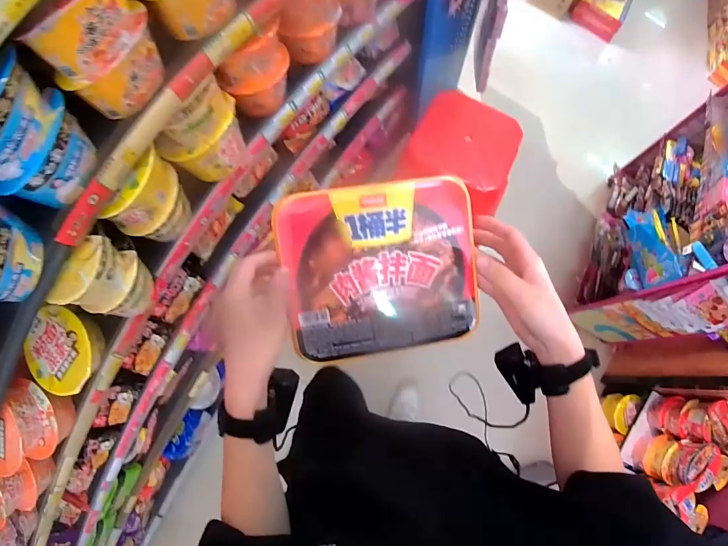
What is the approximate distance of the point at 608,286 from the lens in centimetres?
122.6

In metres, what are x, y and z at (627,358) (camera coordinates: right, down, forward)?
(0.981, 0.330, 1.281)

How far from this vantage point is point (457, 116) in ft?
3.42

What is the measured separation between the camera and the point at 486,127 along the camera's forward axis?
104.9 cm

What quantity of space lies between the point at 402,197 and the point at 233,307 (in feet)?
0.63

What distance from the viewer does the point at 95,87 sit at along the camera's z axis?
1.159 feet

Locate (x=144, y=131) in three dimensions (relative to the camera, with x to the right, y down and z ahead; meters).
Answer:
(-0.287, -0.178, 0.447)

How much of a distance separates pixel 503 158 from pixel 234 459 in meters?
1.04

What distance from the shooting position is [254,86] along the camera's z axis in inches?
24.94

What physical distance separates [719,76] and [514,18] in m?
1.33

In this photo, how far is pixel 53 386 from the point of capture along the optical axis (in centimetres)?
51.5

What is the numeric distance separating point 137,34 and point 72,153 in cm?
15.1

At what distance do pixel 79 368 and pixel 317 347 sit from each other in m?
0.44

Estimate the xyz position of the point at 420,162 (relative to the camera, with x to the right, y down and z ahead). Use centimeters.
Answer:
(14.4, -28.6, 102.9)

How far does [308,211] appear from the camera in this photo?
0.39m

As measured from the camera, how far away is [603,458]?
0.34 m

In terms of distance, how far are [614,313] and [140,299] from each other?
1.22 meters

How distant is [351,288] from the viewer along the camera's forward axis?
404 mm
